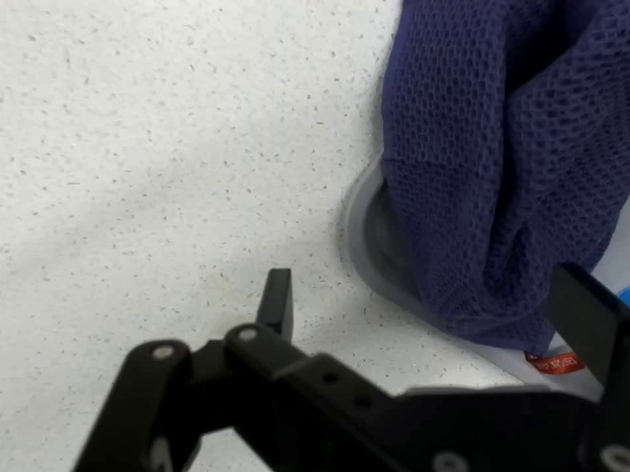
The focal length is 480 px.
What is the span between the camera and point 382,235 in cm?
29.9

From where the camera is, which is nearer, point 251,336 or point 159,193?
point 251,336

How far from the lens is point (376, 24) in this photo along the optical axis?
25.7 centimetres

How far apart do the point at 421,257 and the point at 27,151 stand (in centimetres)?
22.8

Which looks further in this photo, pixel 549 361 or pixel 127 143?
pixel 549 361

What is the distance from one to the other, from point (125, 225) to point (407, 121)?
178mm

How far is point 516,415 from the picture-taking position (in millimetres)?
84

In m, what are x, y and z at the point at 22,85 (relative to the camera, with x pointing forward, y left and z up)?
(0.260, 0.155, 0.080)

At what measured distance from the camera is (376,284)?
0.976ft

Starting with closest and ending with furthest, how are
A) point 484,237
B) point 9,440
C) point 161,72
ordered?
point 484,237 → point 161,72 → point 9,440

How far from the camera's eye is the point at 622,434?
0.072 metres

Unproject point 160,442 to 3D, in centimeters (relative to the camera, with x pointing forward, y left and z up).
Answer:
(8.7, 2.8, -3.7)

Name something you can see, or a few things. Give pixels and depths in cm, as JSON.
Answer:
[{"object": "small red wrapper", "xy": [557, 363], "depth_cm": 34.6}]

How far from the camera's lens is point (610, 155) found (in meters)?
0.217

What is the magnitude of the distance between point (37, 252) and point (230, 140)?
138mm

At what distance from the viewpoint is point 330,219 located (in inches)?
11.80

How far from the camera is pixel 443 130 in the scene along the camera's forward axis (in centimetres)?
22.6

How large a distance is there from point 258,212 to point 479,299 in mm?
145
